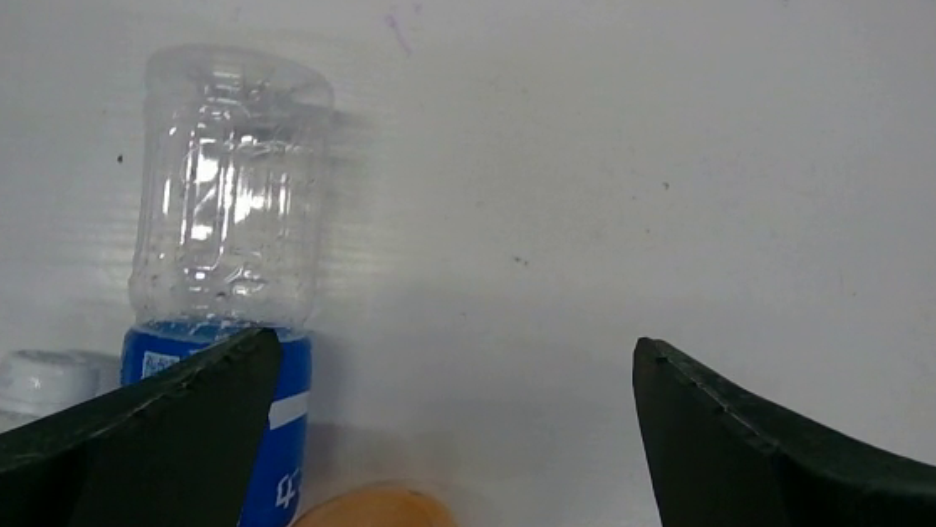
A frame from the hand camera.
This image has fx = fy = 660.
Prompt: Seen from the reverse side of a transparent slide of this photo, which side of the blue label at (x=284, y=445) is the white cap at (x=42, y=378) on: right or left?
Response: right

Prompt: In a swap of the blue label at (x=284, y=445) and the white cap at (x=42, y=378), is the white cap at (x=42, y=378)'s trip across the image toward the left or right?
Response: right

